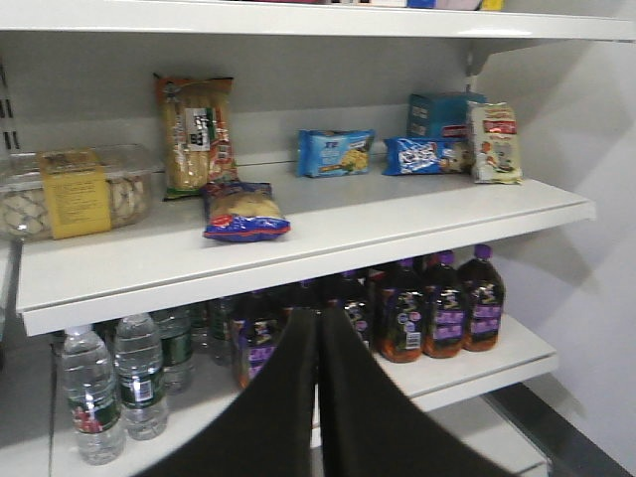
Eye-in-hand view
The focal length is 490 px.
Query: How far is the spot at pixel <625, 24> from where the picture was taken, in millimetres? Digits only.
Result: 752
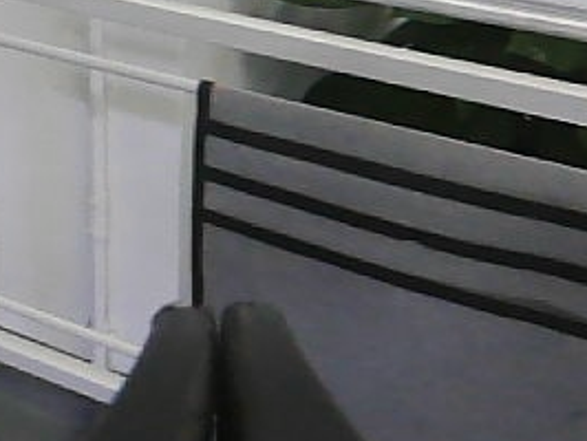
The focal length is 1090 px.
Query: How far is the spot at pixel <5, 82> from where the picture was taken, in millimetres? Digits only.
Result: 1373
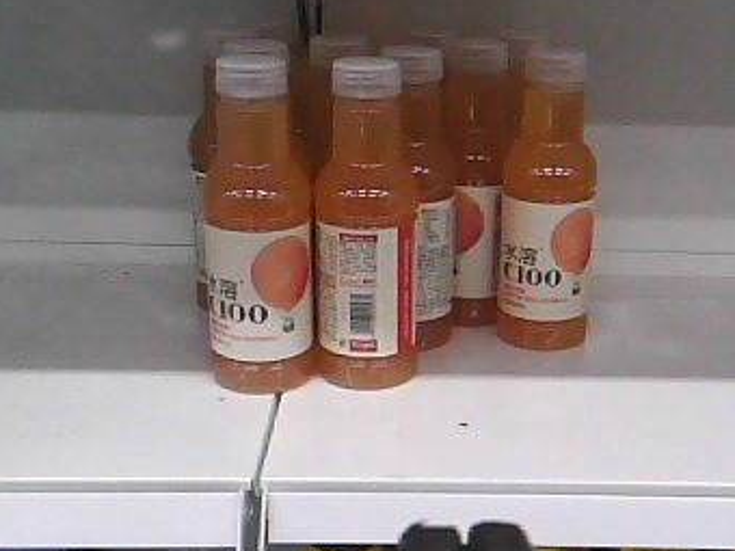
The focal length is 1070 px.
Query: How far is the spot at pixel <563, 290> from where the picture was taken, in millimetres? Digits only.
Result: 710
